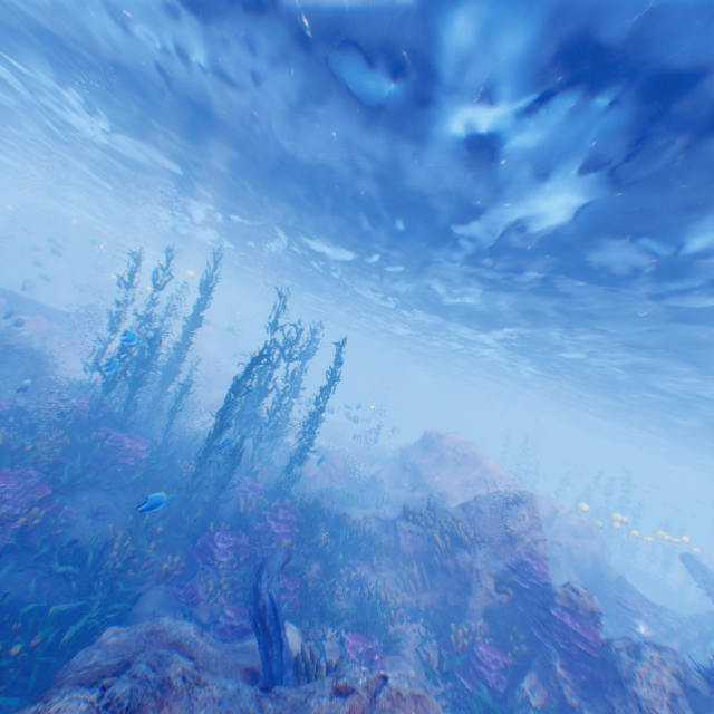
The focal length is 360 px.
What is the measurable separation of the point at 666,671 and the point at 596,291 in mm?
11445

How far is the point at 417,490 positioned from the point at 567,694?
13501 millimetres

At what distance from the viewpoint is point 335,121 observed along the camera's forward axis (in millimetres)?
10312

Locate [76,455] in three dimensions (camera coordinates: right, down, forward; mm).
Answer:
(-8154, 2869, 10375)

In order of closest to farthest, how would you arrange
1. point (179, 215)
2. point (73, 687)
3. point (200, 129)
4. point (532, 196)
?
point (73, 687), point (532, 196), point (200, 129), point (179, 215)

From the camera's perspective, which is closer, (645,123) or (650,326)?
(645,123)

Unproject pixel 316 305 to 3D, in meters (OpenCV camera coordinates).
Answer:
(-4.54, -5.79, 39.81)

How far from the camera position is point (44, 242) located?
37188mm

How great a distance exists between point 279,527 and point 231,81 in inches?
516

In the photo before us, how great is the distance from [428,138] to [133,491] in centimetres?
1335

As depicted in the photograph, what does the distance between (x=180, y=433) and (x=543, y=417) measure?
54.9 m

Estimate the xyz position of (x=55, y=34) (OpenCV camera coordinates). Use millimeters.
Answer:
(-9748, -10432, 11531)

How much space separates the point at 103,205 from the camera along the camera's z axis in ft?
111

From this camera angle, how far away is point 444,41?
6.97m

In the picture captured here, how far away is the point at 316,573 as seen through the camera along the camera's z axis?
1080cm

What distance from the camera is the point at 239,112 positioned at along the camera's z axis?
11.7m

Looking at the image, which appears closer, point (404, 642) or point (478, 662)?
point (478, 662)

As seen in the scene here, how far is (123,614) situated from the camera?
743cm

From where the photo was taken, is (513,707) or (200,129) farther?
(200,129)

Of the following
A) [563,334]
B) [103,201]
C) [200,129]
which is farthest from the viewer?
[103,201]

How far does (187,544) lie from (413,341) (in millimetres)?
30965

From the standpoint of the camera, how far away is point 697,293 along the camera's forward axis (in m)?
11.4

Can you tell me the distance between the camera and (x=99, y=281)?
3822 centimetres
